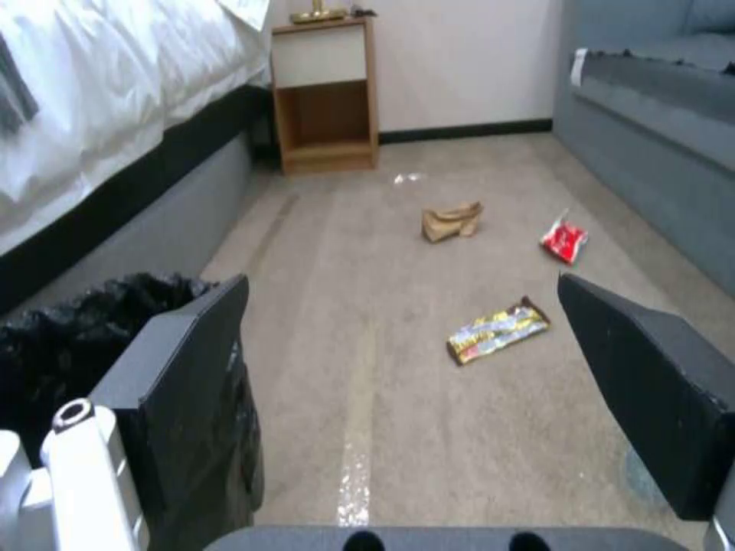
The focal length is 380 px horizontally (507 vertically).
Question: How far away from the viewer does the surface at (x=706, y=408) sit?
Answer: Approx. 76 mm

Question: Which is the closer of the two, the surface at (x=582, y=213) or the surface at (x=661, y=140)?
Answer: The surface at (x=661, y=140)

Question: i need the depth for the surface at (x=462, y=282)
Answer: Approx. 896 mm

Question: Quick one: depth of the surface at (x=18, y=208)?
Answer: Approx. 505 mm

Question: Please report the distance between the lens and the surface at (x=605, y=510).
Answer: Approx. 472 mm

